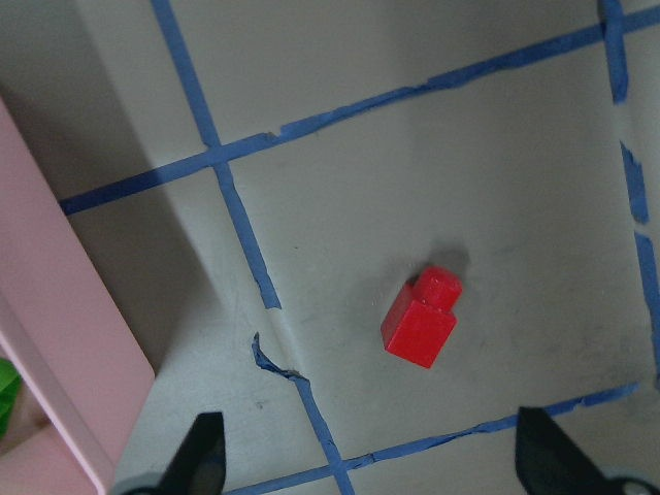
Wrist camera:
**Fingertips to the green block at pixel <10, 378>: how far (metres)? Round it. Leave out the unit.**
0.27

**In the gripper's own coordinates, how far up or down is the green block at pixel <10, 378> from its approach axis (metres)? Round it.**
0.04 down

